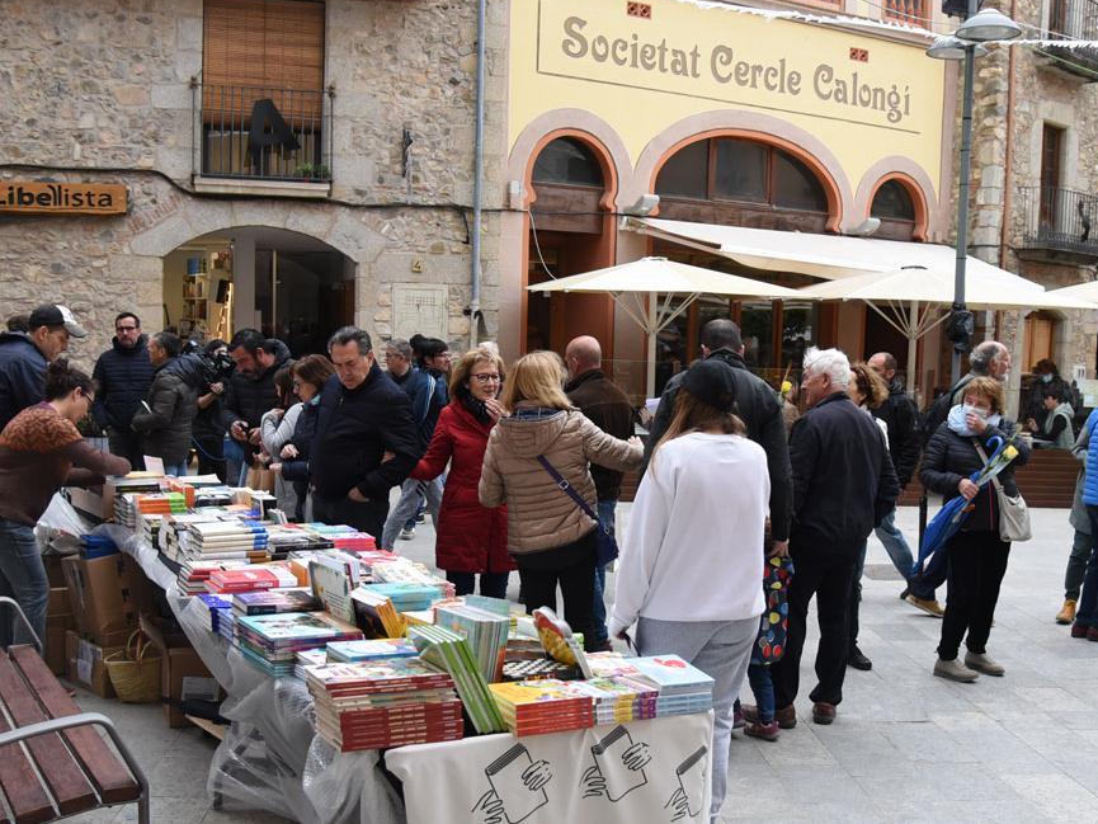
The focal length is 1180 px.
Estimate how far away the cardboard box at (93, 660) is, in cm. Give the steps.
Edge pixels: (71, 631), (113, 698)
Physical span ≈ 36.4 cm
Span in pixels = √((113 - 71)² + (698 - 631)²) = 79 px
Distance from the camera = focal length · physical span / span in pixels = 1180 · 36.4 / 79 = 543.7 cm
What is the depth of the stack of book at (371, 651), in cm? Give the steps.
Edge pixels: (325, 652), (415, 648)
Physical span ≈ 26.4 cm
Span in pixels = √((415 - 325)² + (652 - 648)²) = 90 px
Distance from the camera = focal length · physical span / span in pixels = 1180 · 26.4 / 90 = 346.1 cm
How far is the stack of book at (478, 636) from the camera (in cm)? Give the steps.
Edge pixels: (433, 605), (501, 678)
Physical span ≈ 28.6 cm
Span in pixels = √((501 - 433)² + (678 - 605)²) = 100 px
Distance from the camera = focal length · physical span / span in pixels = 1180 · 28.6 / 100 = 337.5 cm
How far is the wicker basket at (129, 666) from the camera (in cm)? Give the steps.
Edge pixels: (138, 629), (138, 704)
Physical span ≈ 33.7 cm
Span in pixels = 704 - 629 = 75 px
Distance from the camera = focal length · physical span / span in pixels = 1180 · 33.7 / 75 = 530.2 cm
